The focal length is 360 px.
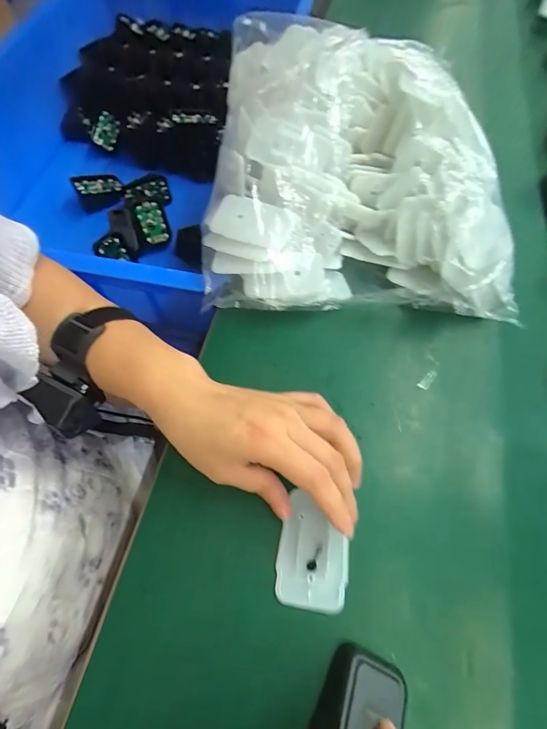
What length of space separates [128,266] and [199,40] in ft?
1.657

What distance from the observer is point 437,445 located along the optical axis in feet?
0.887

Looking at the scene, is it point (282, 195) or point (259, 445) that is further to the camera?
point (282, 195)

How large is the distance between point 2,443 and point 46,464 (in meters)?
0.036

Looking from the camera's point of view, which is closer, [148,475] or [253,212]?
[253,212]

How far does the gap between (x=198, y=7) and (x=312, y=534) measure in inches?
30.10

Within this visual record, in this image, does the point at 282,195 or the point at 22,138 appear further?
the point at 22,138

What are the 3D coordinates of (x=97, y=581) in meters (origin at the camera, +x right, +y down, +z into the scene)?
(-0.151, 0.186, 0.308)

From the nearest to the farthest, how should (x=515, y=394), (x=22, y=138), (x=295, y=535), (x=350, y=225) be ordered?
(x=295, y=535)
(x=515, y=394)
(x=350, y=225)
(x=22, y=138)

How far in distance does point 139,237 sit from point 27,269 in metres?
0.255

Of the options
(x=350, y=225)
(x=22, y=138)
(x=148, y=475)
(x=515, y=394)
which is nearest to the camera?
(x=515, y=394)

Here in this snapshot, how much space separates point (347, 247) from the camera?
0.329 meters

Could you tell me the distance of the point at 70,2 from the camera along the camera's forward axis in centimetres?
59.5

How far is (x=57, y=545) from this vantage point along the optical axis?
0.899 ft

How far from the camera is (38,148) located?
2.003ft

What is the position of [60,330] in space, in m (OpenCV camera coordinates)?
(-0.159, -0.025, 0.268)

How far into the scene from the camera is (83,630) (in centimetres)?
29.2

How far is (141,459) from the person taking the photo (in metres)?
0.390

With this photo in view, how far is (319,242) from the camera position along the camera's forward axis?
0.304 metres

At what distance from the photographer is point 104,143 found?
56.0cm

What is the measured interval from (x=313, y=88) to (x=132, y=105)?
375mm

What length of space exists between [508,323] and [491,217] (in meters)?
0.092

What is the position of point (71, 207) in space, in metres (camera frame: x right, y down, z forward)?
(-0.360, -0.279, 0.639)
